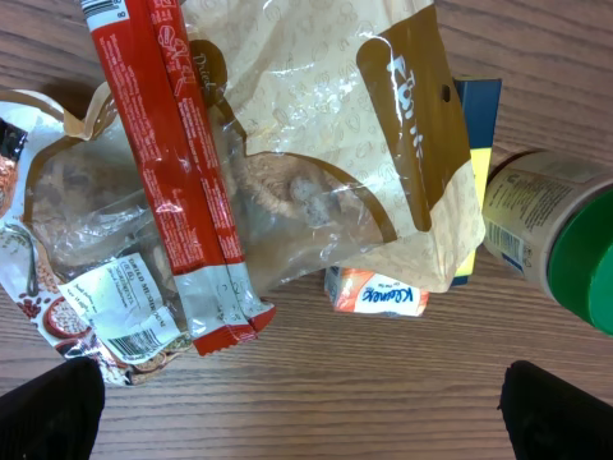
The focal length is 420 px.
What's the distance from my viewpoint to point column 429, row 202 (mm)?

About 159 millimetres.

Checking: how far is point column 27, row 376 from my camera right now (mm)?

About 223 millimetres.

Guess how far point column 533, row 360 is from the lens. (Unit: mm)

About 298 millimetres.

Can you see whether point column 263, row 284 or point column 566, row 143 is farther from the camera?

Point column 566, row 143.

What's the depth of point column 419, row 435 in this frame (mm)?

About 305 millimetres.

